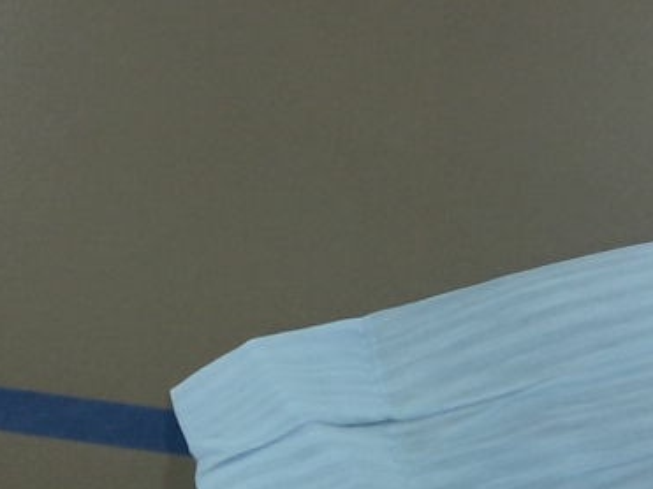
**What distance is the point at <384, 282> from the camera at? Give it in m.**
0.20 metres

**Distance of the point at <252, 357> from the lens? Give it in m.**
0.19 metres

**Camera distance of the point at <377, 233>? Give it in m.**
0.20 metres

